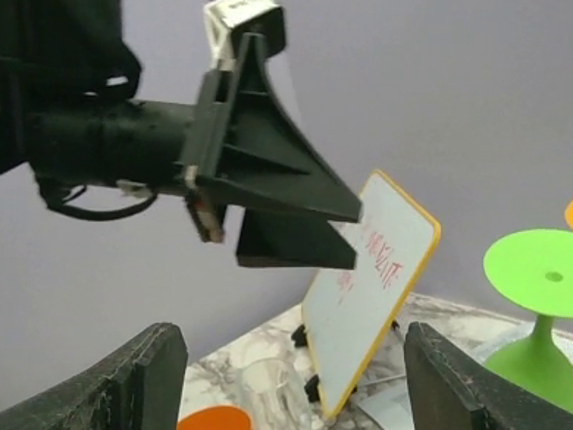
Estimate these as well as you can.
Relative to the camera, the spot at pixel (274, 304) sits at a depth of 1119 millimeters.
The spot at pixel (85, 3) and the spot at pixel (404, 47) differ in depth, and the closer of them is the spot at pixel (85, 3).
Of the spot at pixel (147, 245) and the spot at pixel (271, 125), the one in front from the camera's view is the spot at pixel (271, 125).
The distance from the camera to the spot at pixel (135, 292) is 936 millimeters.
The spot at pixel (147, 245) lies at a distance from the spot at pixel (404, 47) of about 503 millimeters.
Along the camera's viewing axis, the spot at pixel (35, 336) is 844 millimeters out.
From the spot at pixel (271, 125) to the spot at pixel (135, 292) it is 681 millimeters.
